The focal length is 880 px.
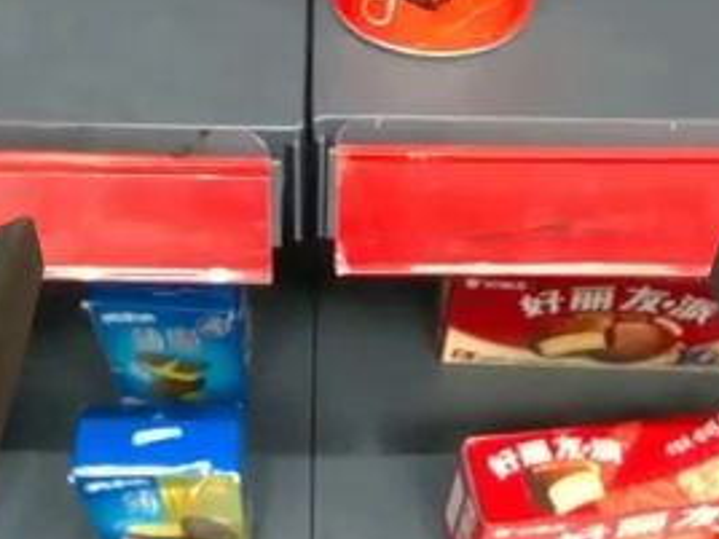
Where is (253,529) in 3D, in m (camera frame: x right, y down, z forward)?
(-0.073, 0.178, 0.596)

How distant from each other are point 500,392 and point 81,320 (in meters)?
0.330

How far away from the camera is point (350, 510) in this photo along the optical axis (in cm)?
60.7

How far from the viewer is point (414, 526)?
0.603 meters

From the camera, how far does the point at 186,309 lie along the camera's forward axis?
55.5 centimetres

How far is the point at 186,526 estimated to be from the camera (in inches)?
21.21

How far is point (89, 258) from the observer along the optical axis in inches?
10.55

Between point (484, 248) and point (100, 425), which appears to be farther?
point (100, 425)

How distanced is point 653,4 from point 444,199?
0.346 feet

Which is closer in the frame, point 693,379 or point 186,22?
point 186,22

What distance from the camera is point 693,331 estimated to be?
0.650 meters

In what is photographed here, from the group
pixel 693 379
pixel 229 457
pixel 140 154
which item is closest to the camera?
pixel 140 154

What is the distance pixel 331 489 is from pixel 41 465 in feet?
0.678

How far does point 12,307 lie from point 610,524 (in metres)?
0.469

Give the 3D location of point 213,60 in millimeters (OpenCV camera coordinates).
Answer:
(-47, -67, 279)

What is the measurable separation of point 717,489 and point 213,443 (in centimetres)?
29.1

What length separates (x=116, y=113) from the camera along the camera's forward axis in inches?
10.36

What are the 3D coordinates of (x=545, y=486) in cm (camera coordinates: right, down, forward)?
(10.7, 12.6, 51.2)

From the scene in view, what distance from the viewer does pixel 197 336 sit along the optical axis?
0.572 meters

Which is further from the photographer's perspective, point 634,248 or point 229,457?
point 229,457

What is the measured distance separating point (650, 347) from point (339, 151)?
476 mm

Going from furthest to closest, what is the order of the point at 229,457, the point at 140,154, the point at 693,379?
the point at 693,379 > the point at 229,457 > the point at 140,154

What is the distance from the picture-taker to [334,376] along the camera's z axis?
67.0 cm
